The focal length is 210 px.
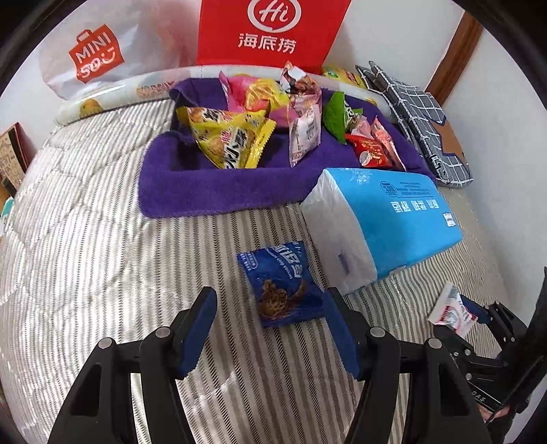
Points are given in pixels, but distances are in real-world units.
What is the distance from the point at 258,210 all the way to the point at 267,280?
0.222ft

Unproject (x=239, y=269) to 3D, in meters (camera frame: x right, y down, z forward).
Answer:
(-0.022, 0.024, 0.153)

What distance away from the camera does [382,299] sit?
163 millimetres

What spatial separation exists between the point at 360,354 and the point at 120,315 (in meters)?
0.15

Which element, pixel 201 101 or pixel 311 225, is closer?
pixel 311 225

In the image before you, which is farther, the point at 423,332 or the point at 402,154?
the point at 402,154

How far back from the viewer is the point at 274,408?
109 millimetres

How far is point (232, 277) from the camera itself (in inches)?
5.86

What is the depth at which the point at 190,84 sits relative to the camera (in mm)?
215

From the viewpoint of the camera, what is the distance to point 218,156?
16.7 centimetres

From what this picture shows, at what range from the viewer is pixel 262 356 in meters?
0.12

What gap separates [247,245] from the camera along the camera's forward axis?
6.43 inches

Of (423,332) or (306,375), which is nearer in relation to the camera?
(306,375)

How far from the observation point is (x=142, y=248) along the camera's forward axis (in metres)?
0.14

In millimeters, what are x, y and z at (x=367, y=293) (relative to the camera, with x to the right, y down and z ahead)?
(84, 48, 163)

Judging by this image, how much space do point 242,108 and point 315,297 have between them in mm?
199

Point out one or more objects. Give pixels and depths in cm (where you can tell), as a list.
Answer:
- yellow packet (228,136): 15.4 cm
- red Haidilao bag (273,30)
- blue cookie packet (283,286): 13.8 cm
- blue tissue pack (389,225): 12.5 cm
- white Miniso bag (95,55)
- purple towel (204,184): 14.3 cm

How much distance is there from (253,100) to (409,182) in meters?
0.17
